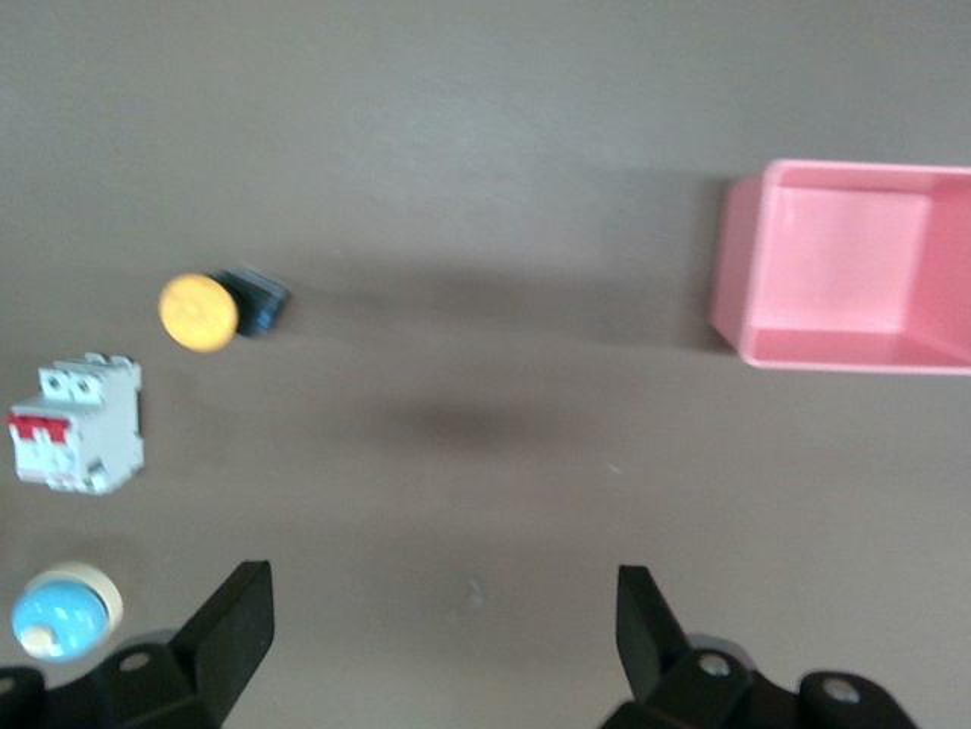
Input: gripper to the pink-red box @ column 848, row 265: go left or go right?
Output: Right.
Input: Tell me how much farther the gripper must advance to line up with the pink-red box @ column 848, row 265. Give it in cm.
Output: 22.6 centimeters.
